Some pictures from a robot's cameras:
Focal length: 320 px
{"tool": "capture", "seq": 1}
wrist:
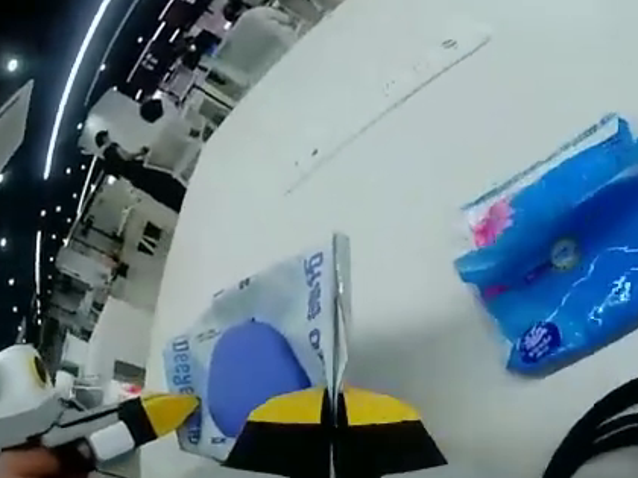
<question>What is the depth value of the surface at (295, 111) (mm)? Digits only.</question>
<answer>491</answer>
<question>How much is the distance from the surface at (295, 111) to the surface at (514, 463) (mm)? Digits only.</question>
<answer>515</answer>
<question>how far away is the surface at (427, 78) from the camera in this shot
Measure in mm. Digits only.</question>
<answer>275</answer>
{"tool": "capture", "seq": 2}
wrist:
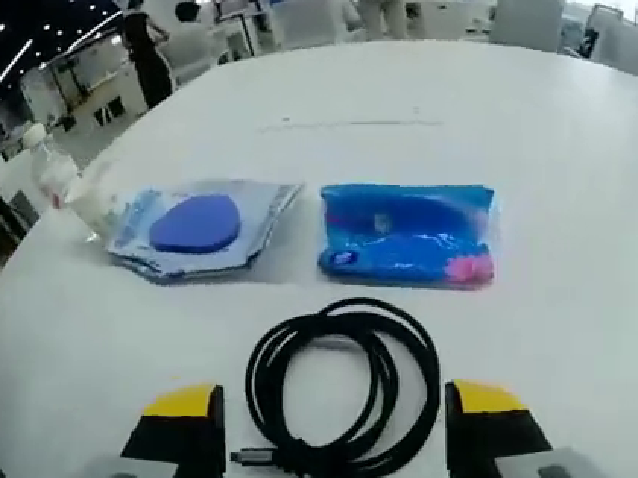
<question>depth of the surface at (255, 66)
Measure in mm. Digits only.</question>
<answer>828</answer>
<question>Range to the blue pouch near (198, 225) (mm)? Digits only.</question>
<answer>296</answer>
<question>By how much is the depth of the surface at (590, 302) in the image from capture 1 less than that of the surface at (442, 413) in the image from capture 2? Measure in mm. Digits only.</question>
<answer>52</answer>
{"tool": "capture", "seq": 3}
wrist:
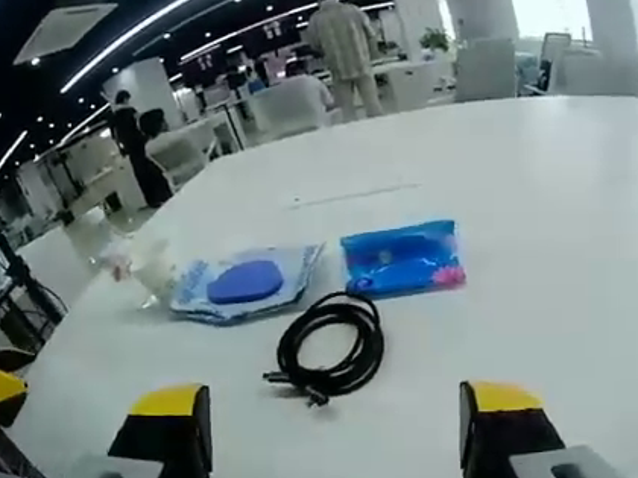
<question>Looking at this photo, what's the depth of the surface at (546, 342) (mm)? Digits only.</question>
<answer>214</answer>
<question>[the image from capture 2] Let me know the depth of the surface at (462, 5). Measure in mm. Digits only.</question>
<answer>2054</answer>
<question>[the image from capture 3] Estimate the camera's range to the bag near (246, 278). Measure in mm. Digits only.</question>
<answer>414</answer>
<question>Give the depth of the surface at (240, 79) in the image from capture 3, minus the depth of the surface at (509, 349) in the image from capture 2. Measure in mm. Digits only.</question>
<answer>3125</answer>
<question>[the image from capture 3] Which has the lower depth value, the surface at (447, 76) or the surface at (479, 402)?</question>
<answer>surface at (479, 402)</answer>
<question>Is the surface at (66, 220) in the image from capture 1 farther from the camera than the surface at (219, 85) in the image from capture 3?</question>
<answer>yes</answer>
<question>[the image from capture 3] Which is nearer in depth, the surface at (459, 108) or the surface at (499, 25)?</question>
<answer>surface at (459, 108)</answer>
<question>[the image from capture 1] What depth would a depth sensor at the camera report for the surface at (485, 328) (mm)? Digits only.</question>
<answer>147</answer>
